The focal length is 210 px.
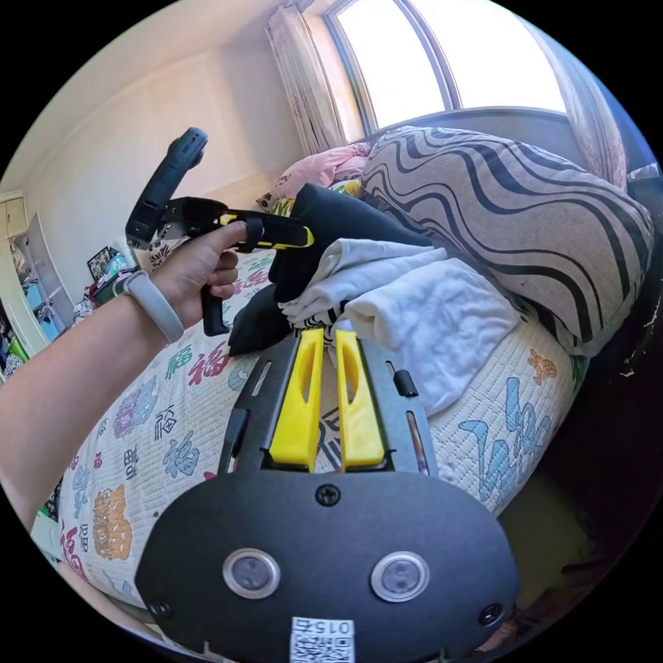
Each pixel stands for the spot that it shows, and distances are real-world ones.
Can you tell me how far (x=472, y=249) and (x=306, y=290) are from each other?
389 mm

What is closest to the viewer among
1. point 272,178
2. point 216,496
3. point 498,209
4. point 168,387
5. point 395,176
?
point 216,496

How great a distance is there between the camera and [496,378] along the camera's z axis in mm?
242

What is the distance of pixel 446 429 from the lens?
0.706 feet

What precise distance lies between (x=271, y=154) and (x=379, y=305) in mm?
2486

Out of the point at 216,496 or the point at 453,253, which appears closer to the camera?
the point at 216,496

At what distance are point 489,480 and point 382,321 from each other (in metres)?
0.230

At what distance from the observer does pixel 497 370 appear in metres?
0.252

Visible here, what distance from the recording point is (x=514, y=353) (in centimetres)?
26.0

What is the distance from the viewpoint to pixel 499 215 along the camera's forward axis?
11.26 inches

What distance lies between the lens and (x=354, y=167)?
970mm

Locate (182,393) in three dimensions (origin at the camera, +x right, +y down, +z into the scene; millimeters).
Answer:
(-335, 137, 379)

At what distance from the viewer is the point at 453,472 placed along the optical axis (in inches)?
7.00

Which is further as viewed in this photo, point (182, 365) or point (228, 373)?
point (182, 365)

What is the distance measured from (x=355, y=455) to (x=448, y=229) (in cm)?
55.2

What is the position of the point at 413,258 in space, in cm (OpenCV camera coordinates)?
(13.9, -12.4, 32.4)

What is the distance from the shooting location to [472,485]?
161 millimetres

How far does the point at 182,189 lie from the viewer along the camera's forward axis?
4.854ft

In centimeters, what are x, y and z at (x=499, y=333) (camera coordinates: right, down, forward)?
(29.1, 0.2, 28.7)

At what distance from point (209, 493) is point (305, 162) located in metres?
1.586

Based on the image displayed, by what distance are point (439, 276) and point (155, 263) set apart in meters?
2.148

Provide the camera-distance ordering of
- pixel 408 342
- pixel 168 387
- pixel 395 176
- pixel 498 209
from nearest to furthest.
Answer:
1. pixel 408 342
2. pixel 498 209
3. pixel 168 387
4. pixel 395 176

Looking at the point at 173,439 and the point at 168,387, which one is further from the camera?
the point at 168,387
